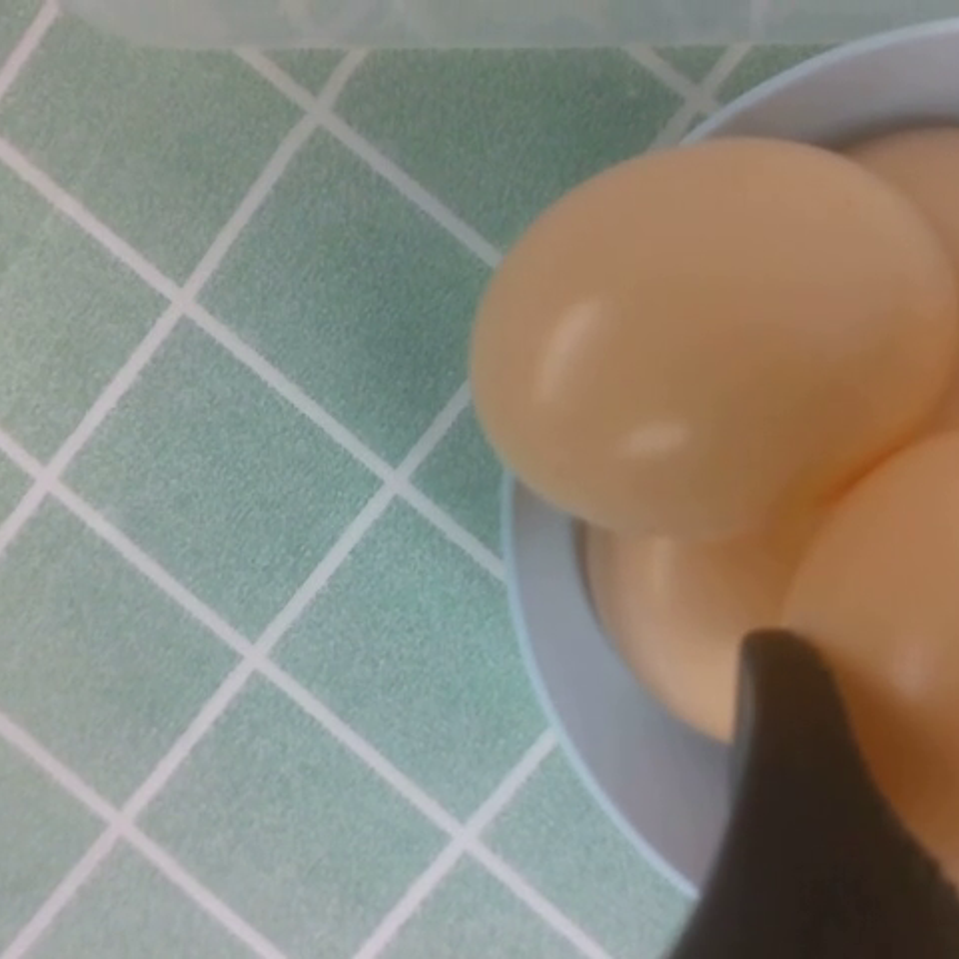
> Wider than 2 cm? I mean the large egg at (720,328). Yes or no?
Yes
